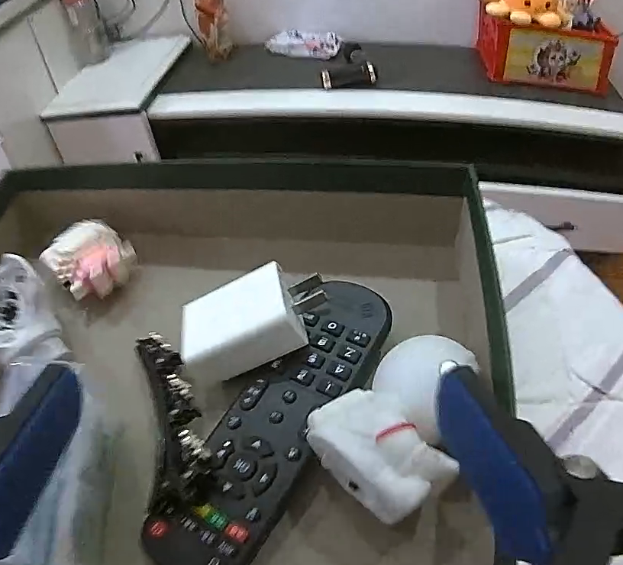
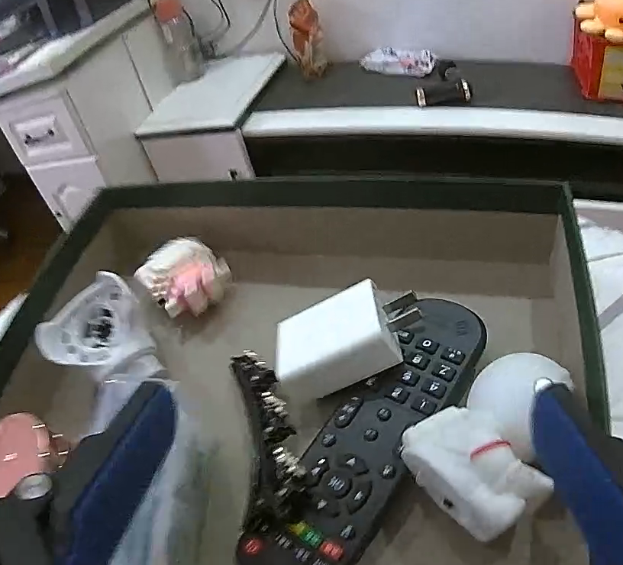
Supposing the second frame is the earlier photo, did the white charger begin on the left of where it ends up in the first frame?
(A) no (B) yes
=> A
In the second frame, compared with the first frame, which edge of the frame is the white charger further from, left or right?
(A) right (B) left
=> B
